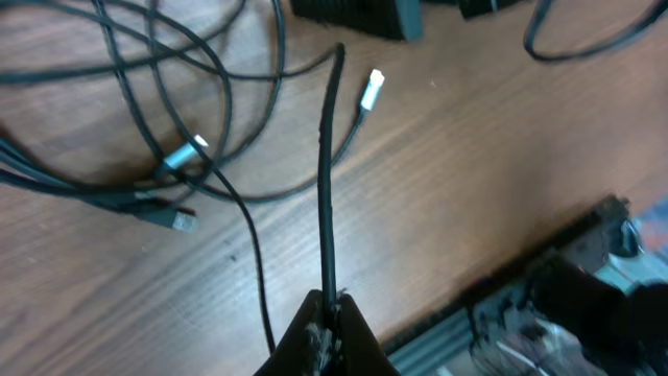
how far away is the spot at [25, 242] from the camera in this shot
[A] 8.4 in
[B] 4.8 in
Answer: [A]
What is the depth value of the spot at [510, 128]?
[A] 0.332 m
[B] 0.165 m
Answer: [A]
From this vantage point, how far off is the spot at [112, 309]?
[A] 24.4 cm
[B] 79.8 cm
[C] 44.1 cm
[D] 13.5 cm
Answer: [A]
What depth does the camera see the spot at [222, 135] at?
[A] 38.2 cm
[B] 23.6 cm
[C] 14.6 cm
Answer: [B]
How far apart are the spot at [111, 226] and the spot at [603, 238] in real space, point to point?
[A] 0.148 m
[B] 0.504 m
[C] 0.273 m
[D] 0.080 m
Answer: [B]
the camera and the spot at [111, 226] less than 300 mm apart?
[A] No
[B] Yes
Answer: [B]
